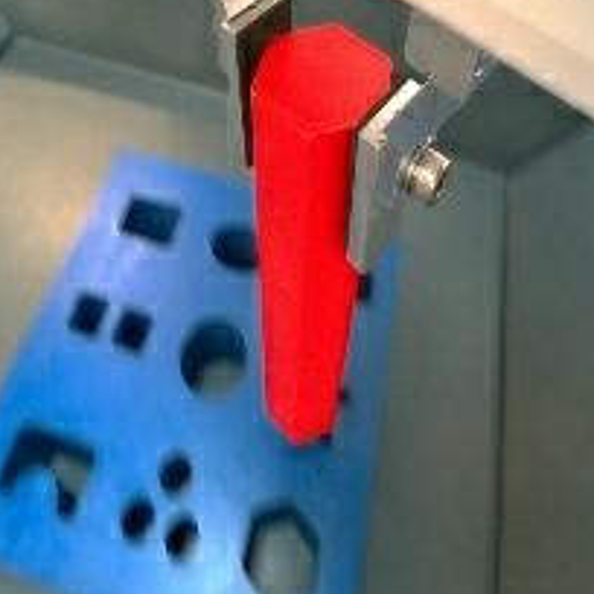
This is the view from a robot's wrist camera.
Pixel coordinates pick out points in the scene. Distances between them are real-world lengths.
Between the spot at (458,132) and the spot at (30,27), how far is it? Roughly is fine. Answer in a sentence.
The distance is about 455 mm.
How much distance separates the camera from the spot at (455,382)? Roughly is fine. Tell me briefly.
Close to 345 mm.
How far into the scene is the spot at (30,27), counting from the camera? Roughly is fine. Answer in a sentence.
It's about 479 mm away.
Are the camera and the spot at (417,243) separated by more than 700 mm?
No.
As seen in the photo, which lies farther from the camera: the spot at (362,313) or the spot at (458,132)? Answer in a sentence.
It's the spot at (458,132).
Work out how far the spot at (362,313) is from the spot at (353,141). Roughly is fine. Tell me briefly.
201 mm or so.
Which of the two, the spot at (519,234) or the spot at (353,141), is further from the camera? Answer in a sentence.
The spot at (519,234) is the more distant one.
